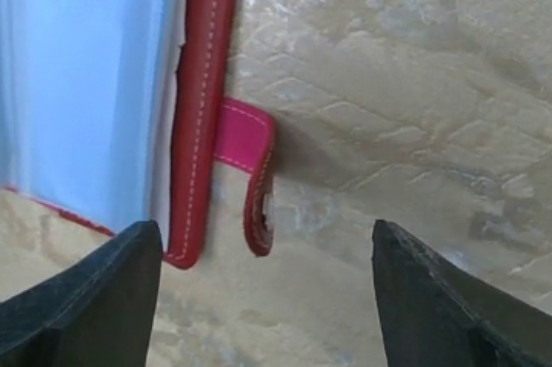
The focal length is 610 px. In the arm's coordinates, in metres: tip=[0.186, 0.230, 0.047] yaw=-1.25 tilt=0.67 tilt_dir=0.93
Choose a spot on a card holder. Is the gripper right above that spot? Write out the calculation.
Card holder: pixel (22, 34)
Spot straight below the gripper: (314, 186)
Error right in the image: about -0.095 m
Error up in the image: about 0.041 m
Image right, in the arm's axes = (cos(yaw), sin(yaw)) = (cos(-1.25), sin(-1.25)) = (0.315, -0.949)
Image up, in the arm's axes = (-sin(yaw), cos(yaw)) = (0.949, 0.315)
Move = error right * image right + error up * image up = -0.095 * (0.315, -0.949) + 0.041 * (0.949, 0.315) = (0.009, 0.103) m
Goal = tip + move = (0.186, 0.230) + (0.009, 0.103) = (0.195, 0.333) m
Length of the move = sqrt(0.009^2 + 0.103^2) = 0.103 m
Lined up (within 0.02 m)? 0.103 >= 0.02, so no
